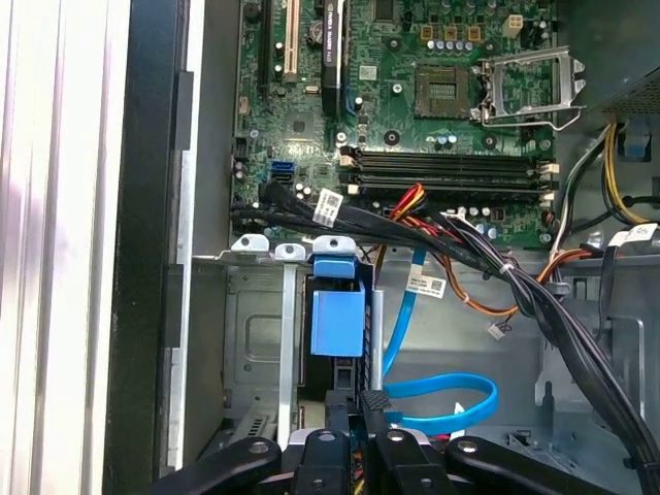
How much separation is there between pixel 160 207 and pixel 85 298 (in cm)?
22.5

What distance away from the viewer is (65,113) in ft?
1.088

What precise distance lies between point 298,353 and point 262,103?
0.214 m

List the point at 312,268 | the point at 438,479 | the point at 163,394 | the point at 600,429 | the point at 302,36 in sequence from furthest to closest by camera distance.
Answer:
1. the point at 302,36
2. the point at 600,429
3. the point at 312,268
4. the point at 163,394
5. the point at 438,479

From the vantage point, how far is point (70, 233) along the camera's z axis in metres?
0.328

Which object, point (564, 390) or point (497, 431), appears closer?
point (564, 390)

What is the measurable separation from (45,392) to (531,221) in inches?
15.87

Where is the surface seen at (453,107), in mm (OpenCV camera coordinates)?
(97, -111, 313)

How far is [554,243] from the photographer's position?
298 millimetres

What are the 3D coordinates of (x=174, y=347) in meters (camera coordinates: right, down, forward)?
(-0.058, 0.036, 0.156)

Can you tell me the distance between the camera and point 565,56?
0.959ft

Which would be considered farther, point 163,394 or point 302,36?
point 302,36

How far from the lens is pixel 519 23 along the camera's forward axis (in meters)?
0.306

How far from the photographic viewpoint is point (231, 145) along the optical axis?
30.2cm

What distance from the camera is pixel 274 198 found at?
262 millimetres

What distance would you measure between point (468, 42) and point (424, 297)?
0.652ft

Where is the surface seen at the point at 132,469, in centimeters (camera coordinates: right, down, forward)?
(-7.1, 7.9, 14.7)

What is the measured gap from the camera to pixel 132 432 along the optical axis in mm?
148

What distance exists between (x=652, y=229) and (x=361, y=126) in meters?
0.196

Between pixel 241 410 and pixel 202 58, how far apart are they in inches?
9.81

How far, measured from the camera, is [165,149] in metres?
0.152

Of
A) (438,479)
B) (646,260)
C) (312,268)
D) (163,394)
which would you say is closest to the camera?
(438,479)

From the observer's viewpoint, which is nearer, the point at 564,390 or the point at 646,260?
the point at 646,260
